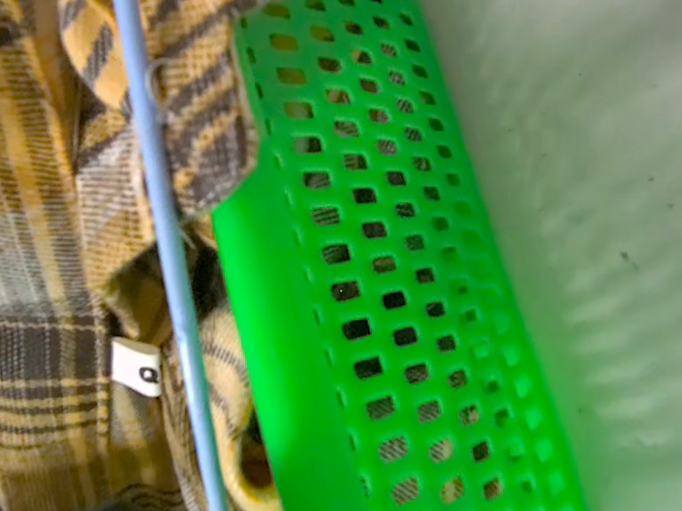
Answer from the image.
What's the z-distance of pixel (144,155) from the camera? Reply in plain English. Pixel (144,155) sits about 0.109 m away.
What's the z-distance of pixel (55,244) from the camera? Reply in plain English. Pixel (55,244) sits about 0.155 m away.
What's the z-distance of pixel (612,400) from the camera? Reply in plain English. Pixel (612,400) sits about 0.162 m away.
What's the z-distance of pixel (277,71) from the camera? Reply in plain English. Pixel (277,71) sits about 0.145 m away.
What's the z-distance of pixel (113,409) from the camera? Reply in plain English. Pixel (113,409) sits about 0.181 m away.
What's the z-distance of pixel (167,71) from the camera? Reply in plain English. Pixel (167,71) sits about 0.104 m away.
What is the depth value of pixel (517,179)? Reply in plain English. That's 0.175 m.
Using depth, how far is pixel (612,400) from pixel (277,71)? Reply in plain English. approx 0.108 m
